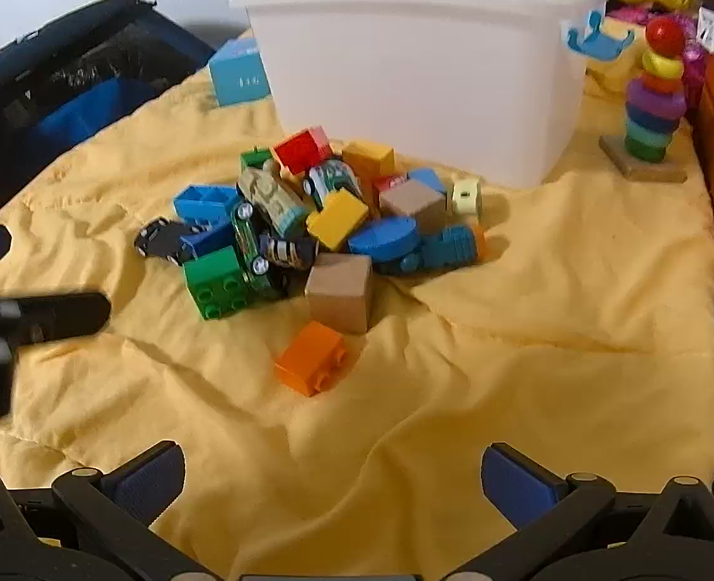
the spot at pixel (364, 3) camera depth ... 26.9 centimetres
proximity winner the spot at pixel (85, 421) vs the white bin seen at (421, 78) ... The spot at pixel (85, 421)
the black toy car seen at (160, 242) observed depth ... 30.6 centimetres
